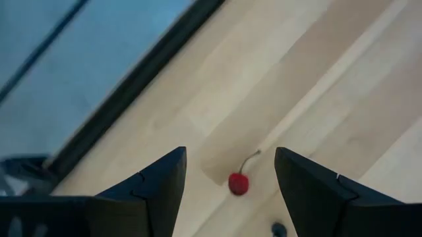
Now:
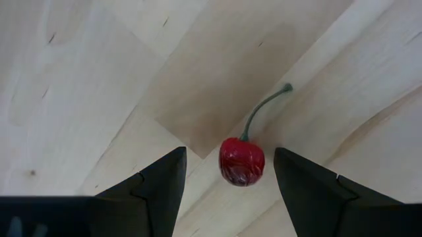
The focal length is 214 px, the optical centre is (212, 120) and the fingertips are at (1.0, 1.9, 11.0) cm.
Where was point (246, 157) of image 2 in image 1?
[241, 181]
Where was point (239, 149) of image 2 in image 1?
[239, 177]
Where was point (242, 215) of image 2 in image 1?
[242, 215]
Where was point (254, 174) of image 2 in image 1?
[245, 189]
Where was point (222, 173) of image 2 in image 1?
[230, 190]
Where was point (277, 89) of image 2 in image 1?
[255, 151]
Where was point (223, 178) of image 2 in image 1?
[230, 192]
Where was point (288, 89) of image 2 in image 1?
[259, 152]
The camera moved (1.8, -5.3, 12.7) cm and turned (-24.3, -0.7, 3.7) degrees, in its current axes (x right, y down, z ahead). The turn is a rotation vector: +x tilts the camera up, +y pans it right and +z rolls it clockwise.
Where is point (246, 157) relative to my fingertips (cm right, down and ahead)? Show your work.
Match in image 1: (241, 181)
Lens distortion: small
With the camera's turn undone = (241, 181) rotated by (24.3, 0.7, -3.7) degrees = (244, 86)
Shift in y = 86 − 157 = -71 px
Pixels from centre = 86 − 120 = -34 px
Depth = (focal length × move down − pixels from centre × move ahead) / shift = (214 × (-5.3) − (-34) × 12.7) / (-71) = (-1134.2 − (-431.8)) / (-71) = -702.4 / (-71) = 9.9 cm
Right of the camera = (x − centre x) × depth / focal length = (246 − 212) × 9.9 / 214 = 1.6 cm
Down from the camera = (y − centre y) × depth / focal length = (157 − 120) × 9.9 / 214 = 1.7 cm
From the fingertips = (right, down, depth) − fingertips = (1.6, 1.7, 9.9) − (1.0, 1.9, 11.0) = (0.6, -0.2, -1.1) cm
Between the fingers? yes
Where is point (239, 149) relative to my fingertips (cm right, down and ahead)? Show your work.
Match in image 1: (239, 177)
Lens distortion: small
With the camera's turn undone = (239, 177) rotated by (24.3, 0.7, -3.7) degrees = (242, 83)
Shift in y = 83 − 149 = -66 px
Pixels from centre = 83 − 120 = -37 px
Depth = (focal length × move down − pixels from centre × move ahead) / shift = (214 × (-5.3) − (-37) × 12.7) / (-66) = (-1134.2 − (-469.9)) / (-66) = -664.3 / (-66) = 10.1 cm
Right of the camera = (x − centre x) × depth / focal length = (239 − 212) × 10.1 / 214 = 1.3 cm
Down from the camera = (y − centre y) × depth / focal length = (149 − 120) × 10.1 / 214 = 1.4 cm
From the fingertips = (right, down, depth) − fingertips = (1.3, 1.4, 10.1) − (1.0, 1.9, 11.0) = (0.3, -0.5, -0.9) cm
Between the fingers? yes
